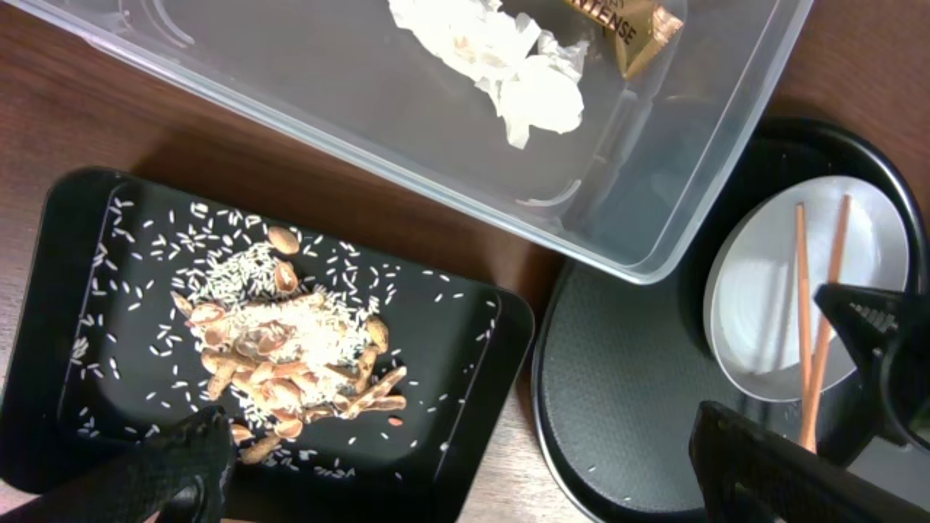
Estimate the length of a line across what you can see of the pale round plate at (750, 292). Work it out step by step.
Actual size ≈ 18.1 cm
Edge pixels: (720, 362), (882, 191)
Apparent size = √((882 - 720)² + (362 - 191)²) = 236 px
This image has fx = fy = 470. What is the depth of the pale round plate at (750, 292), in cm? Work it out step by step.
Distance = focal length × actual size / apparent size = 470 × 18.1 / 236 = 36.0 cm
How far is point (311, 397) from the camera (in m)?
0.314
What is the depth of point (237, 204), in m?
0.285
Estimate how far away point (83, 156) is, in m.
0.262
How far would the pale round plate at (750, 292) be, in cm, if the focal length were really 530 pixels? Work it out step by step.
Distance = focal length × actual size / apparent size = 530 × 18.1 / 236 = 40.6 cm
